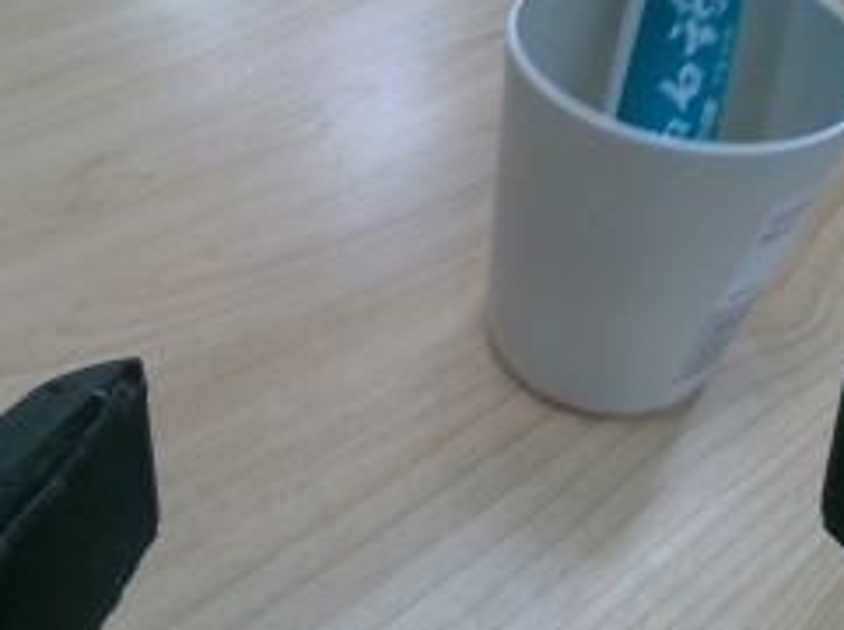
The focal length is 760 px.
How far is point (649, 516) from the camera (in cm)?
19.6
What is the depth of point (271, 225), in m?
0.261
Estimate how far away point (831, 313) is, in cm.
24.0
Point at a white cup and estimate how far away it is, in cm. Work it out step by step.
Position in the image: (646, 218)
Edges: (502, 153), (827, 179)
Size in the image = sqrt((827 - 502)^2 + (179 - 153)^2) = 326 px
True size ≈ 6.8 cm
Distance = focal length * true size / size in the image = 760 * 6.8 / 326 = 15.9 cm
